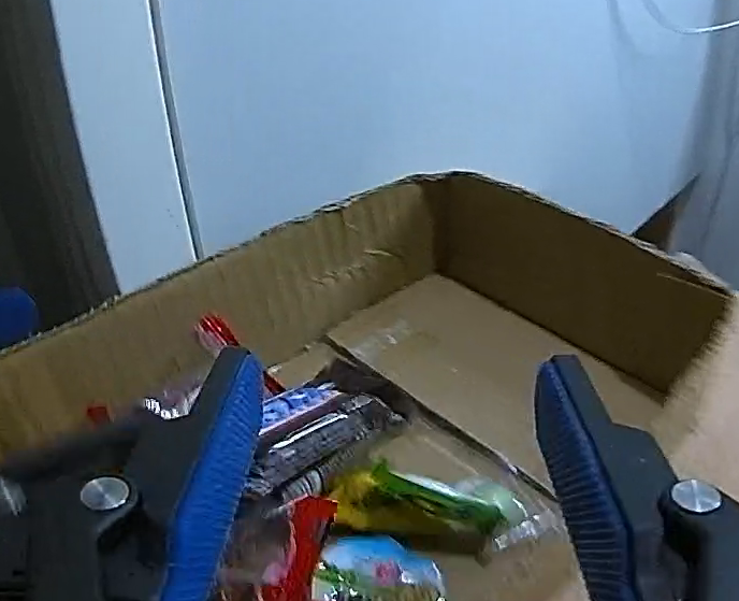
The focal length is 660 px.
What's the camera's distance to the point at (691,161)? About 0.671 metres.
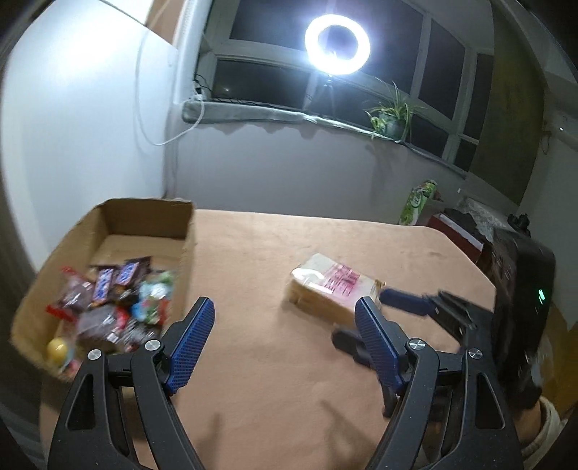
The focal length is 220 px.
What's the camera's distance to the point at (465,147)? About 1.618 metres.
